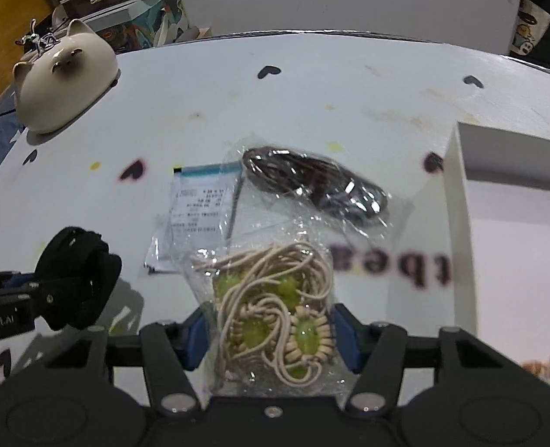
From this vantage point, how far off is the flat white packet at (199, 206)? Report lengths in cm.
26.6 cm or so.
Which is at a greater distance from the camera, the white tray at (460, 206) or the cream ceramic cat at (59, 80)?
The more distant is the cream ceramic cat.
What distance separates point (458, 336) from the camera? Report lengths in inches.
It's roughly 3.0 in from the lens.
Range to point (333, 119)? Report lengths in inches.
The camera is 12.0 in from point (333, 119).
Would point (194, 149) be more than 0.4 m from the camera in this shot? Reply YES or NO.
NO
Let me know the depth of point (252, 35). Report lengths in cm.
It's roughly 43.6 cm from the lens.
